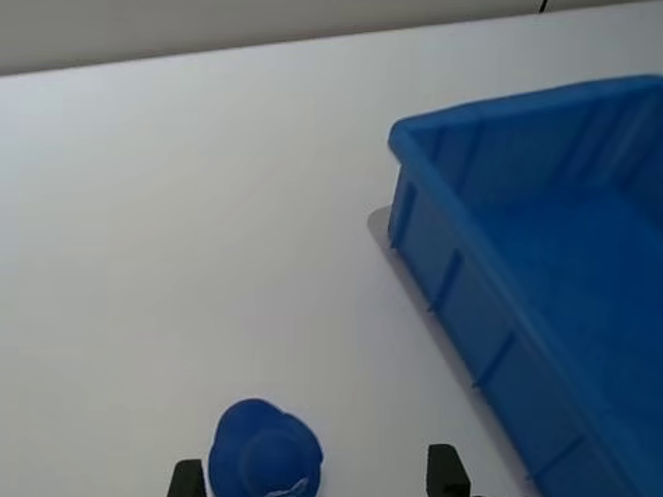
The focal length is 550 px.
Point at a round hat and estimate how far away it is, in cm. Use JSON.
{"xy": [265, 461], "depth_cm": 20.2}
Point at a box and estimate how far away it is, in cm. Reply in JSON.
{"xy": [496, 113], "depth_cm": 27.5}
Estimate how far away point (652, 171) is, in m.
0.318
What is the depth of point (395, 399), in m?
0.259
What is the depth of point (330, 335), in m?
0.276
